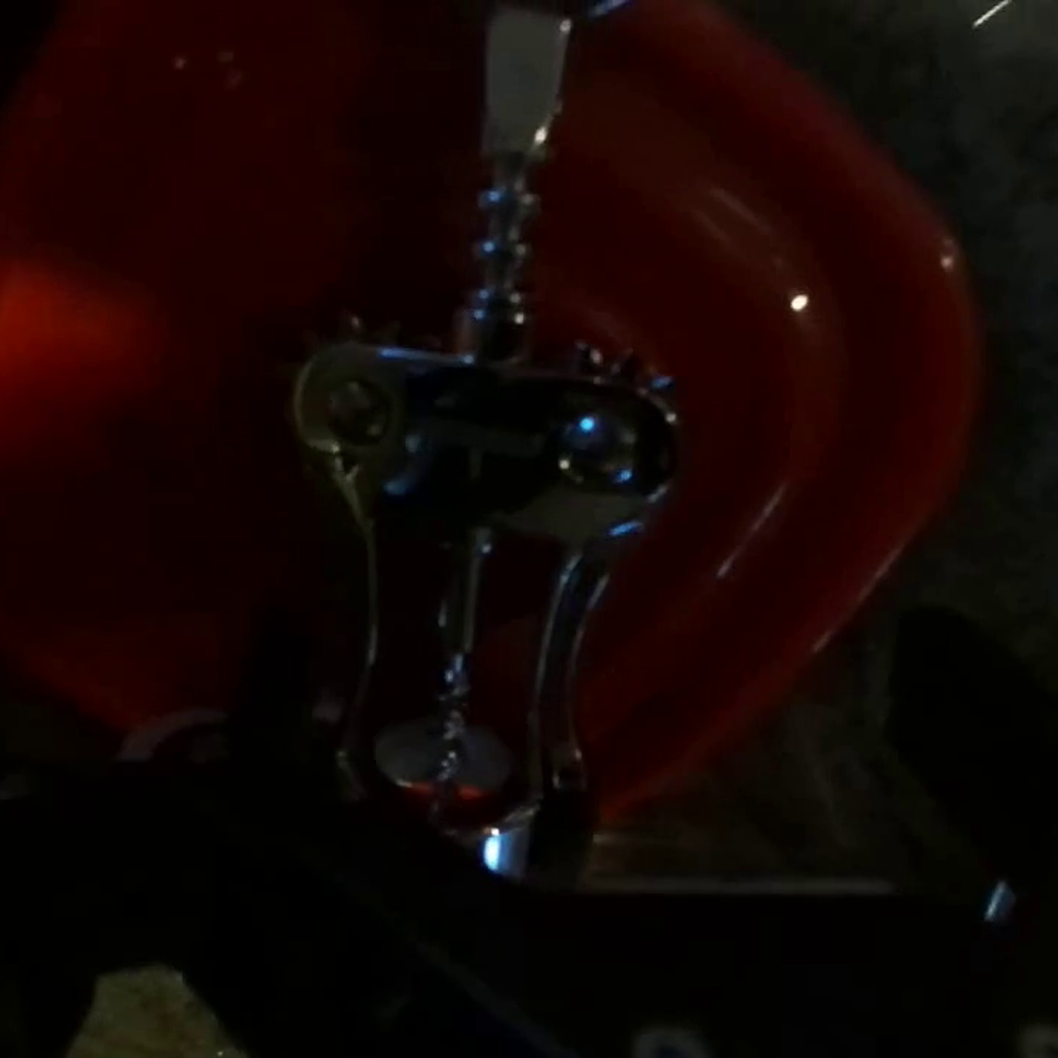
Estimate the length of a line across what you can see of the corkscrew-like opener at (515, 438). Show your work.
Real span ≈ 5.2 cm
Edges: (323, 465), (674, 417)
Span in the image = sqrt((674 - 323)^2 + (465 - 417)^2) = 354 px
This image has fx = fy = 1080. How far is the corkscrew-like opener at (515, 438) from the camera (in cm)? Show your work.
Distance = focal length * real span / span in the image = 1080 * 5.2 / 354 = 15.9 cm
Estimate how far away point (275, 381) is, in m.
0.18
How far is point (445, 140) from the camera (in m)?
0.16
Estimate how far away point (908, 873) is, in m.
0.23
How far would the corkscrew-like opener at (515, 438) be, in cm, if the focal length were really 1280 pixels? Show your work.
Distance = focal length * real span / span in the image = 1280 * 5.2 / 354 = 18.8 cm
